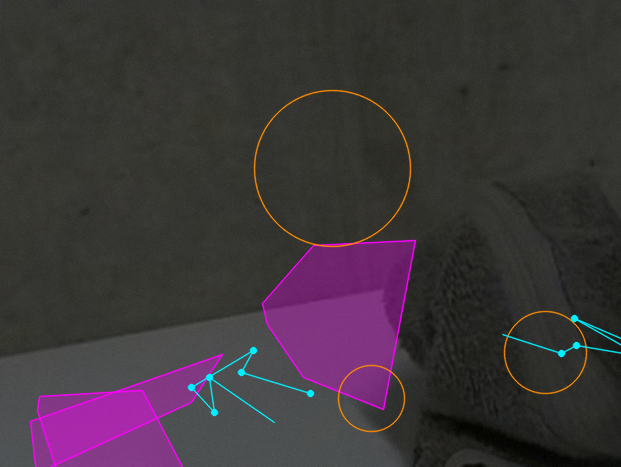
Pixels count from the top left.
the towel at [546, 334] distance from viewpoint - 361mm
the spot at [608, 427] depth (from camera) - 337mm
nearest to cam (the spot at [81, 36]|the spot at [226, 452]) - the spot at [226, 452]
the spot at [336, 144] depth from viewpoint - 698mm
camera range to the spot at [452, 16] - 701mm
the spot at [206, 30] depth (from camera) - 660mm
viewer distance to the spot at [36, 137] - 647mm
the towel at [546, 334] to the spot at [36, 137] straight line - 427mm
